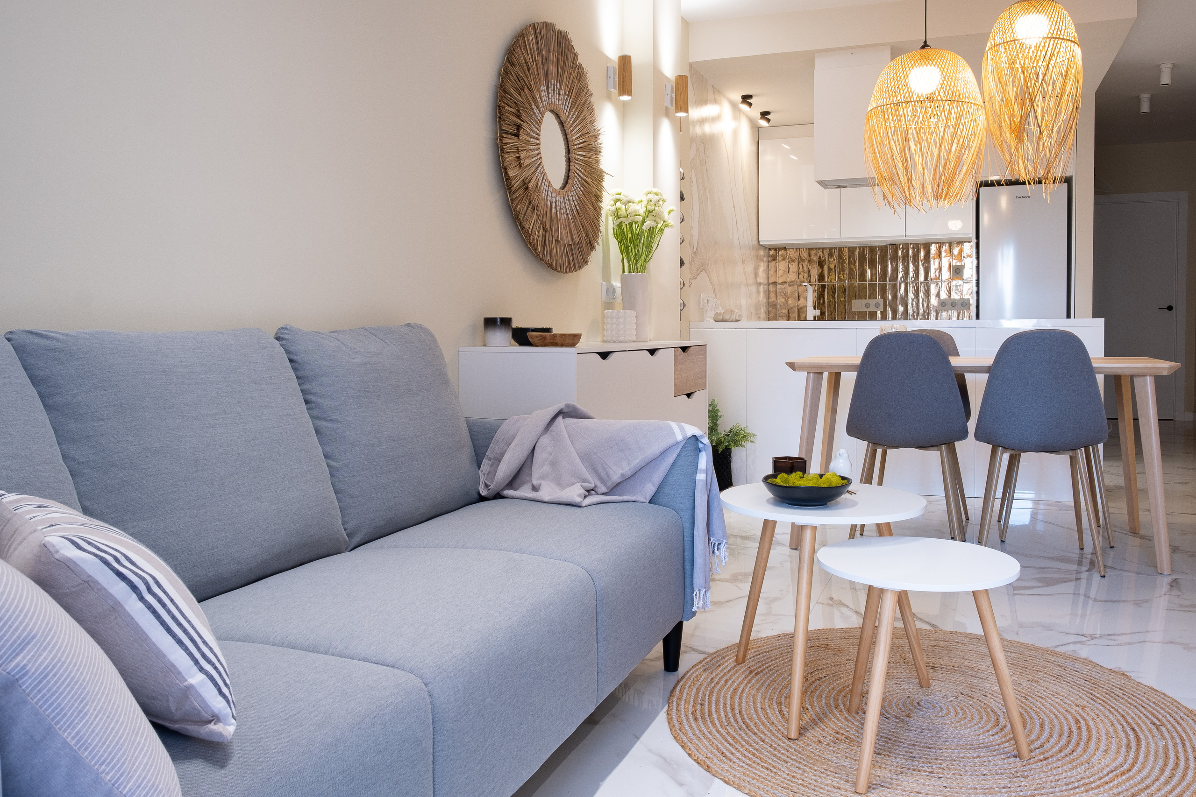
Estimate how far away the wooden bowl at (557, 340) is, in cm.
286.2
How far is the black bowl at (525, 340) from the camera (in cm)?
302.6
